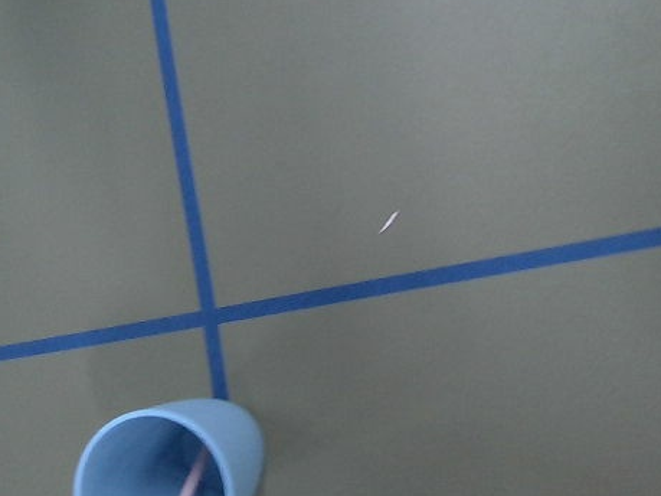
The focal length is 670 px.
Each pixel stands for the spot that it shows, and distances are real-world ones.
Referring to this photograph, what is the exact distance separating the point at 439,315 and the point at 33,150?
0.288 meters

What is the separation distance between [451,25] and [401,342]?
18.8 centimetres

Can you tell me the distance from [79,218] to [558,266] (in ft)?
0.978

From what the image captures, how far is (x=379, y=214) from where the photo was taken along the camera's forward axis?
0.399m

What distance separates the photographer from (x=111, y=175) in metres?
0.429

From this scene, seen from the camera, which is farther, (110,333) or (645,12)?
(110,333)

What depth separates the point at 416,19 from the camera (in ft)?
1.318

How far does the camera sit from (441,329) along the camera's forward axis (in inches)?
15.32

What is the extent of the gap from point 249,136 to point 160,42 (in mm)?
89

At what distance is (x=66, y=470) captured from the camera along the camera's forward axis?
42.3 centimetres

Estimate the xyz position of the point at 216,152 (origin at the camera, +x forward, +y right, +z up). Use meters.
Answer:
(0.418, -0.072, 0.061)

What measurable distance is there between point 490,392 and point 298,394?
11.1cm

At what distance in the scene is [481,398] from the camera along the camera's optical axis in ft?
1.258

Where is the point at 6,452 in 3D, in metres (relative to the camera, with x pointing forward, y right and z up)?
(0.431, -0.217, -0.136)

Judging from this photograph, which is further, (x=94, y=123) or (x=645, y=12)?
(x=94, y=123)

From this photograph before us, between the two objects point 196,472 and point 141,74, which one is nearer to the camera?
point 196,472

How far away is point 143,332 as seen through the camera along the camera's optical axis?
42.0 cm

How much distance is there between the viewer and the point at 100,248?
0.428 meters

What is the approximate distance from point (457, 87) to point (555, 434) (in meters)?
0.204

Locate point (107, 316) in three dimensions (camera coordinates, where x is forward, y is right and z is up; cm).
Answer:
(42.4, -14.5, -4.4)

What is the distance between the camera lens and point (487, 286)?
38.6cm
